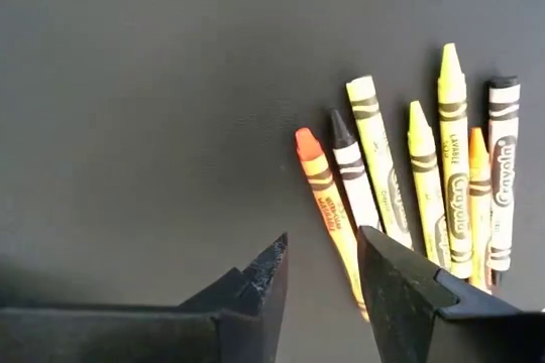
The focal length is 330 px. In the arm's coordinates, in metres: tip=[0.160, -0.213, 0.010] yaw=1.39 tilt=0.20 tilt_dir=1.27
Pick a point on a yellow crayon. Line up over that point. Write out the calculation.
Yellow crayon: pixel (453, 105)
Going straight down, the gripper lands at: (303, 221)
Gap right in the image ≈ 0.047 m
Gap up in the image ≈ 0.043 m
Image right, in the arm's axes = (cos(yaw), sin(yaw)) = (cos(1.39), sin(1.39)) = (0.180, 0.984)
Image up, in the arm's axes = (-sin(yaw), cos(yaw)) = (-0.984, 0.180)
Move = gap right * image right + gap up * image up = 0.047 * (0.180, 0.984) + 0.043 * (-0.984, 0.180) = (-0.034, 0.054) m
Goal = tip + move = (0.160, -0.213) + (-0.034, 0.054) = (0.126, -0.159) m
Length of the move = sqrt((-0.034)^2 + 0.054^2) = 0.064 m
Lined up already (within 0.02 m)? 0.064 >= 0.02, so no
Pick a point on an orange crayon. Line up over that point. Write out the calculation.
Orange crayon: pixel (318, 172)
Going straight down, the gripper lands at: (303, 221)
Gap right in the image ≈ 0.003 m
Gap up in the image ≈ 0.023 m
Image right, in the arm's axes = (cos(yaw), sin(yaw)) = (cos(1.39), sin(1.39)) = (0.180, 0.984)
Image up, in the arm's axes = (-sin(yaw), cos(yaw)) = (-0.984, 0.180)
Move = gap right * image right + gap up * image up = 0.003 * (0.180, 0.984) + 0.023 * (-0.984, 0.180) = (-0.022, 0.007) m
Goal = tip + move = (0.160, -0.213) + (-0.022, 0.007) = (0.138, -0.206) m
Length of the move = sqrt((-0.022)^2 + 0.007^2) = 0.023 m
Lined up already (within 0.02 m)? 0.023 >= 0.02, so no
